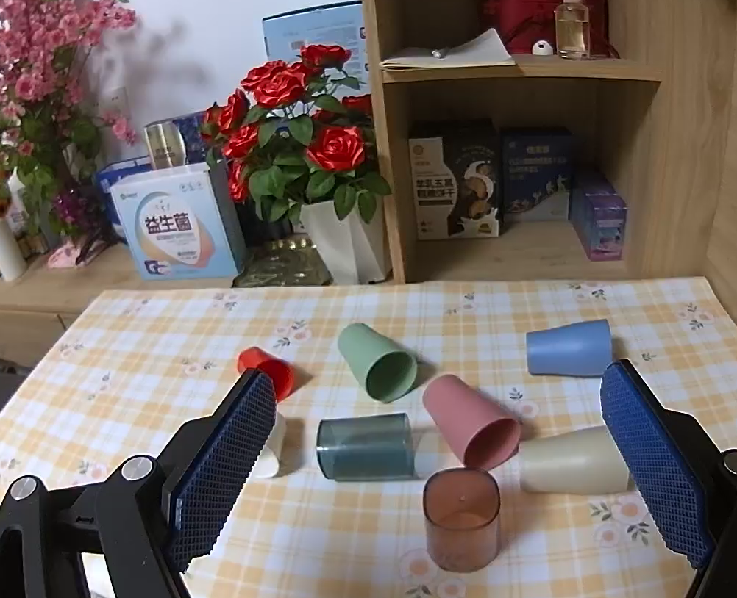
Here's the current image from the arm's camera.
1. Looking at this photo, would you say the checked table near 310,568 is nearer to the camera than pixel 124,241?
Yes
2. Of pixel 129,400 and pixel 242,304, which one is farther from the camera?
Probably pixel 242,304.
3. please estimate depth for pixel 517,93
I'd estimate 33 inches.
